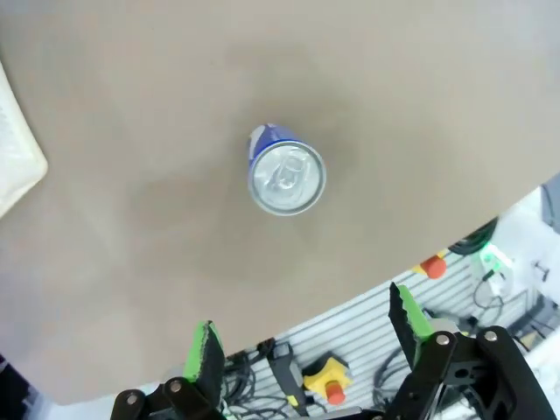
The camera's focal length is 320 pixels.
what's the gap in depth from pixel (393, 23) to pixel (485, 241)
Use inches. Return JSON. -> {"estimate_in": 9.6}
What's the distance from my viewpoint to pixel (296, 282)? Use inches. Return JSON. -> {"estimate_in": 15.8}
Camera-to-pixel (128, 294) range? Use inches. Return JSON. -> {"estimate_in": 15.1}
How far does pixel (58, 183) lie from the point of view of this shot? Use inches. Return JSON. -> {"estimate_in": 12.5}
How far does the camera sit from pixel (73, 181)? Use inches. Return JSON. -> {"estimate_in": 12.6}
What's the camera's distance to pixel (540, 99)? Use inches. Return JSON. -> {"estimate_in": 13.4}
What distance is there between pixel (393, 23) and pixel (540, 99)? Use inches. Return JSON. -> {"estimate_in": 10.8}
